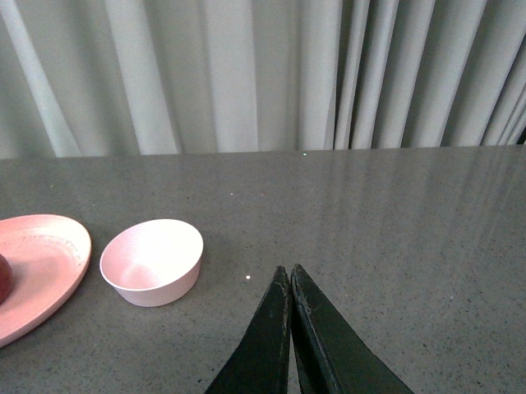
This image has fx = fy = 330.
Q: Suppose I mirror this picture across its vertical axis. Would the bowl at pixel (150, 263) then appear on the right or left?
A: Right
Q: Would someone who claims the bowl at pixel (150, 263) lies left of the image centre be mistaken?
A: No
